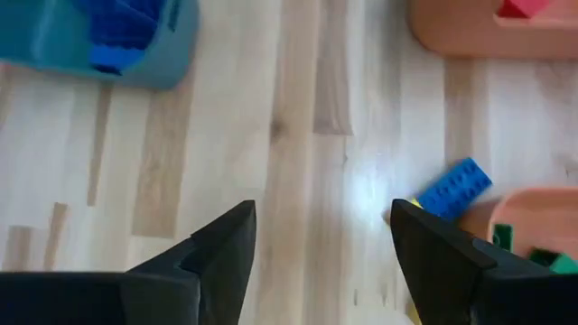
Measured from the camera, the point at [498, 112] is 289 millimetres away.
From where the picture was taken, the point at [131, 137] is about 308 millimetres away.
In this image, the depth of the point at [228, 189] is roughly 294 millimetres.
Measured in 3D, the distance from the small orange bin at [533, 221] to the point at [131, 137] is 404 millimetres.
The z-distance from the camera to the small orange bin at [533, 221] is 268 millimetres.
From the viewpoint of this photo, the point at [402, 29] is 308 millimetres away.
